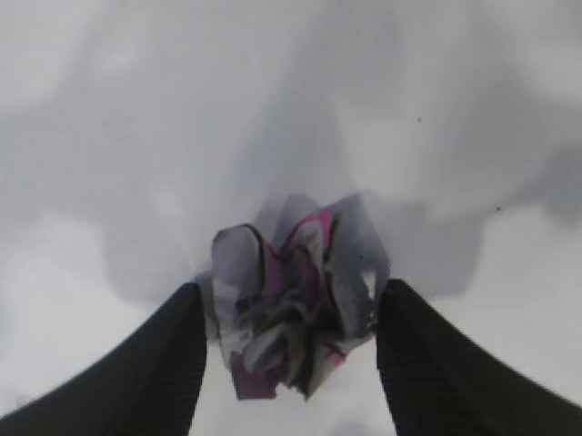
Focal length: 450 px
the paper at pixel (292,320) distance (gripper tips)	0.025 m
